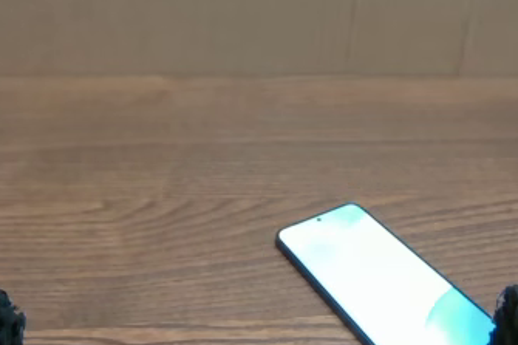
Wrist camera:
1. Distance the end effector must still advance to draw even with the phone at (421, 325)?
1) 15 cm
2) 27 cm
1)
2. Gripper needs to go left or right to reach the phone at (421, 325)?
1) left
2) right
2)
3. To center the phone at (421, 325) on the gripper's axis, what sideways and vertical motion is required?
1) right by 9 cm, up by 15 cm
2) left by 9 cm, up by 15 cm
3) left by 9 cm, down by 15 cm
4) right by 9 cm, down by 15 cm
4)
